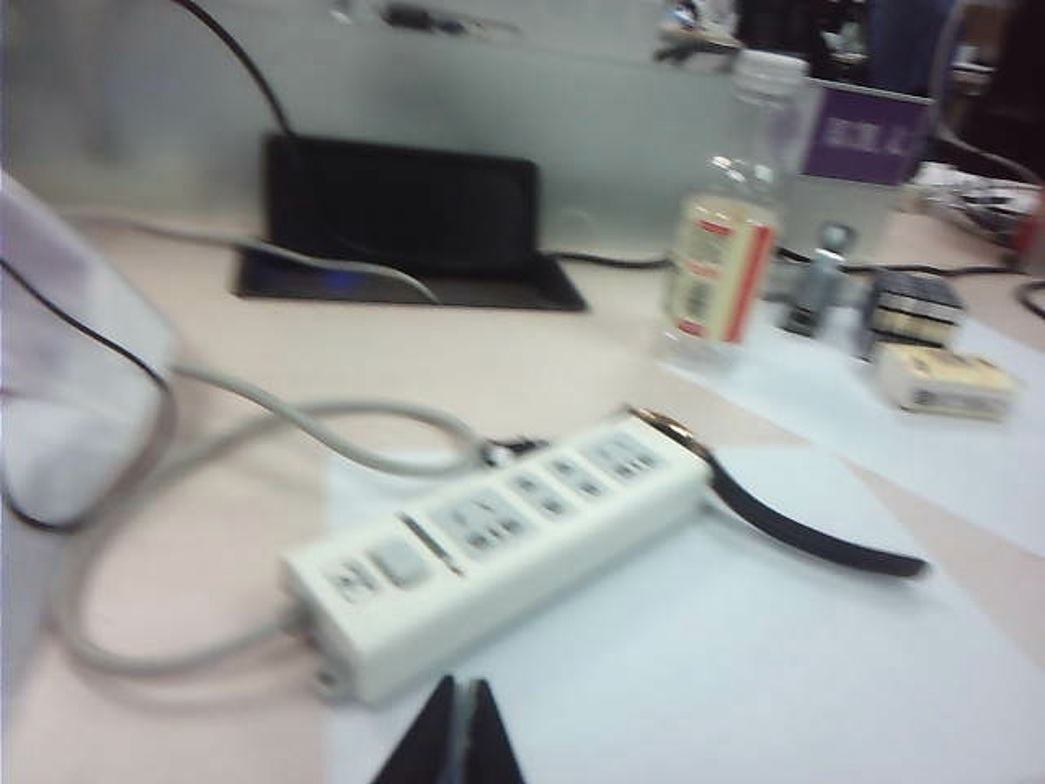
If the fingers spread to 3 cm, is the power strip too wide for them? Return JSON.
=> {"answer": true}
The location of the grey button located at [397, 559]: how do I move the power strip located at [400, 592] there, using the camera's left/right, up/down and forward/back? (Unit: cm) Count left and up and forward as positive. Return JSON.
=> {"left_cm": 0, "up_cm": 1, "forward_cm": 1}
